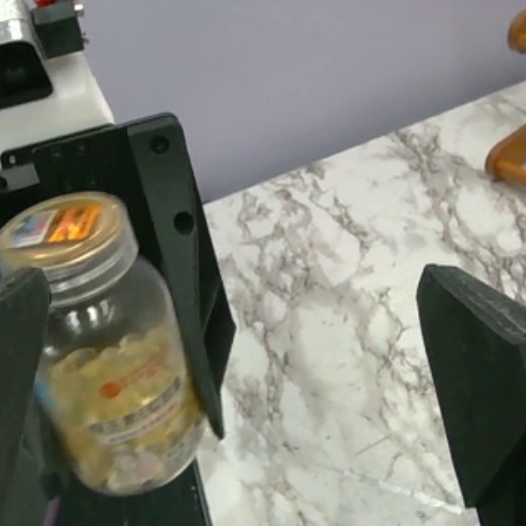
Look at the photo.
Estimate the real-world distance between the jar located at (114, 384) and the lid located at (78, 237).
46 mm
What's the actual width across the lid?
37 mm
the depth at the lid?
185 mm
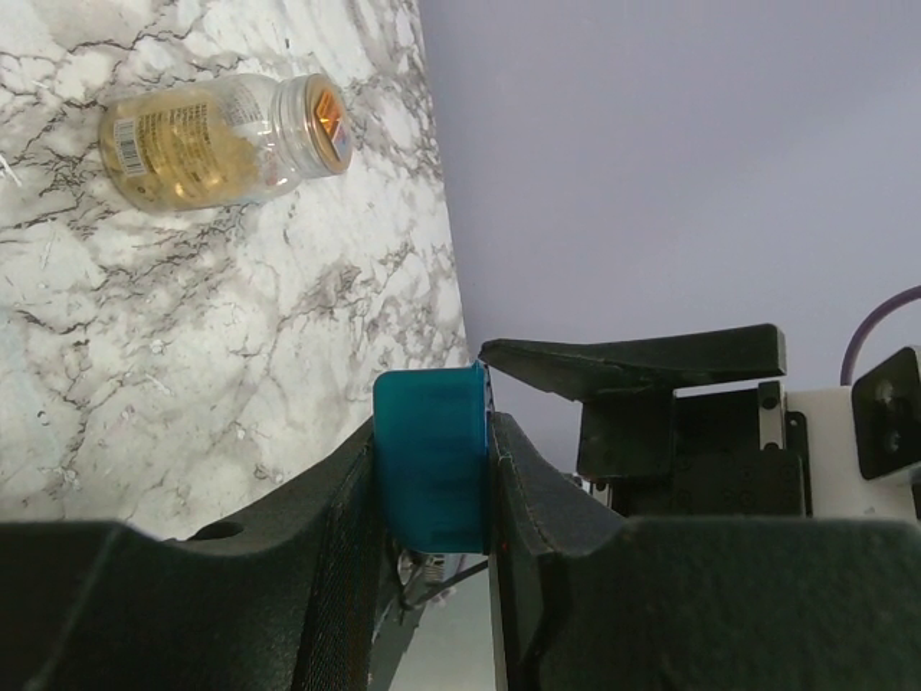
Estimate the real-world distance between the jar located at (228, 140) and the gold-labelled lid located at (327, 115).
40 mm
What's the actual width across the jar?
47 mm
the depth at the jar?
218 mm
